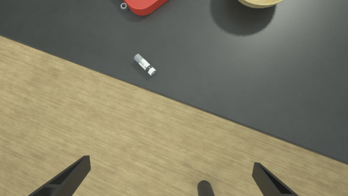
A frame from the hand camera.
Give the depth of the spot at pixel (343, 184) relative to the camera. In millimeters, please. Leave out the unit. 997
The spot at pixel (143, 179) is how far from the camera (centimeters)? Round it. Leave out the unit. 109
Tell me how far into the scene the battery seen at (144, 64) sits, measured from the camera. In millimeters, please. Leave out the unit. 331
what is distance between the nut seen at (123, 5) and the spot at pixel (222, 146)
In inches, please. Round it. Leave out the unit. 38
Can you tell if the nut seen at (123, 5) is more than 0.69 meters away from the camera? no
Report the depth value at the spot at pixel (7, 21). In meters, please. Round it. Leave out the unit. 0.39
